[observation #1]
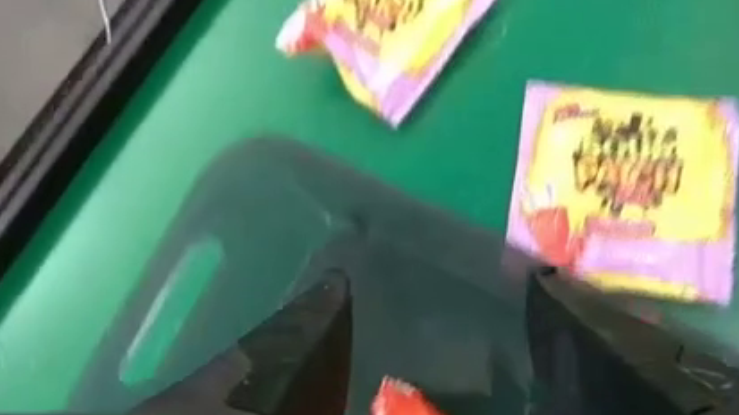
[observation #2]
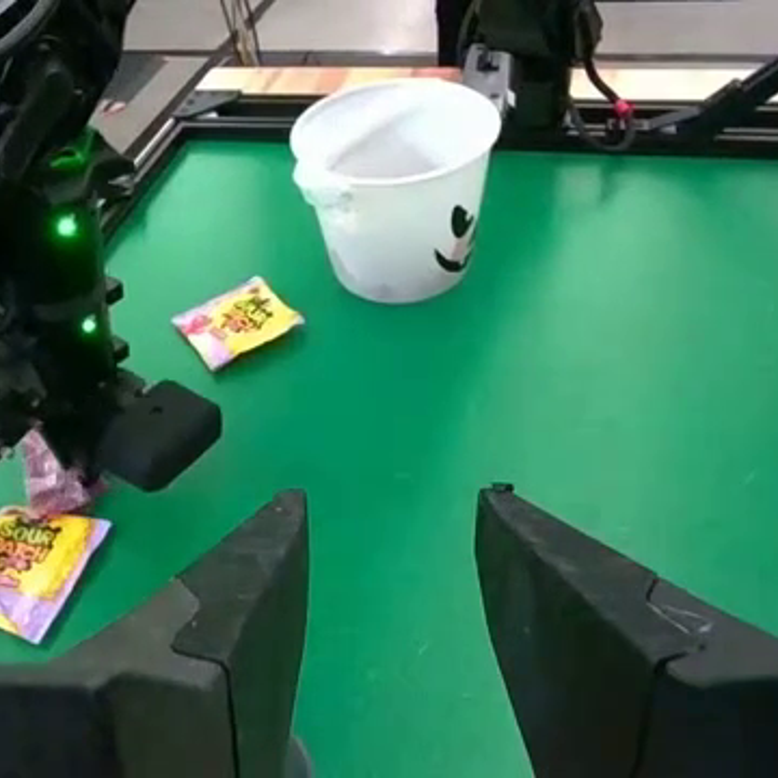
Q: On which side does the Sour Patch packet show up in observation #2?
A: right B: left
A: B
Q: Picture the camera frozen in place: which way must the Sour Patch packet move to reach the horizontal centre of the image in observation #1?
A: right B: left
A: B
